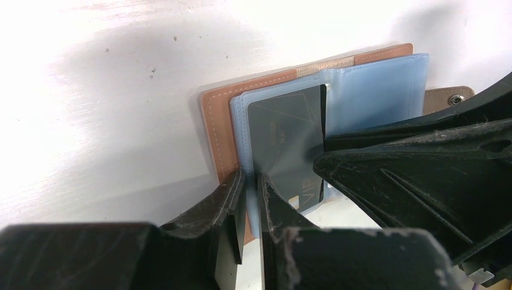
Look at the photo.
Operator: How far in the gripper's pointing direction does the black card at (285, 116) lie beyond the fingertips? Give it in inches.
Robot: 1.0 inches forward.
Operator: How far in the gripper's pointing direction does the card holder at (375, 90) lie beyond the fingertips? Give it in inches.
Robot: 2.2 inches forward.
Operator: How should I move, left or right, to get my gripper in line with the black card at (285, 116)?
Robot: Right, no doubt.
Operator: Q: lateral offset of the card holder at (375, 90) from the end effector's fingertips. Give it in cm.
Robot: For the card holder at (375, 90): 8.0 centimeters to the right.
